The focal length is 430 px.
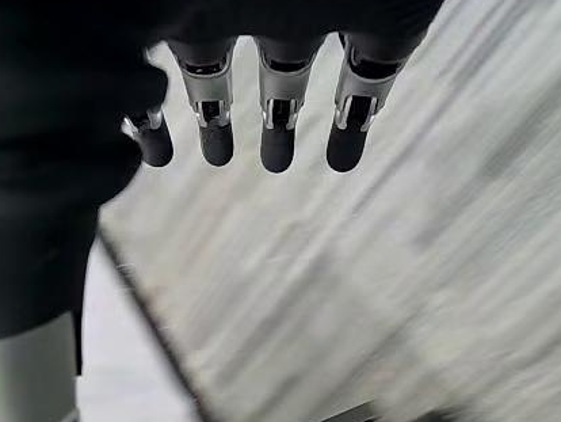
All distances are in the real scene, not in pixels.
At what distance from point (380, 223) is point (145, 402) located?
0.551 meters

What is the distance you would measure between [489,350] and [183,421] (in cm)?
55.3

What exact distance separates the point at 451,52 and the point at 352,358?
20.39 inches

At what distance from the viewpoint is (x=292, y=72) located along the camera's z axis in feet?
0.492

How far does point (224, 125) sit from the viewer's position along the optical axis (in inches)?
6.95

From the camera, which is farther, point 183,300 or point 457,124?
point 183,300

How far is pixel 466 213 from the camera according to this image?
66.2 cm

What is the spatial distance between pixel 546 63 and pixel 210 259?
715 mm

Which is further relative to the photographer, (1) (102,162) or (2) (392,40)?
(2) (392,40)

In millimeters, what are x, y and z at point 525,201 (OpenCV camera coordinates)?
(330, -10, 616)

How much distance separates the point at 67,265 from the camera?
6.7 centimetres

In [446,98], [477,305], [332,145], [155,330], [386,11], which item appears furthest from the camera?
[155,330]

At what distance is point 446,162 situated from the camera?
0.692 metres

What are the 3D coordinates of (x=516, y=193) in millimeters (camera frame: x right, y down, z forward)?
(323, -21, 624)

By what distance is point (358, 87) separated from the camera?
0.139 metres

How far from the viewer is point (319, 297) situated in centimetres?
80.2

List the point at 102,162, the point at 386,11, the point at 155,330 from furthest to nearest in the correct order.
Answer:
the point at 155,330
the point at 386,11
the point at 102,162

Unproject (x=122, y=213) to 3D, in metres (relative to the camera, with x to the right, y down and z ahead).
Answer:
(-0.485, 0.008, 1.286)

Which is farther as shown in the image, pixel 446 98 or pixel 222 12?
pixel 446 98

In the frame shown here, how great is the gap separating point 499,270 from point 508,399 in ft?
0.579

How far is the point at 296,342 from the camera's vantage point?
821mm

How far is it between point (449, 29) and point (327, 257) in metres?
0.408

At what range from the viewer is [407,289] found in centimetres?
70.1
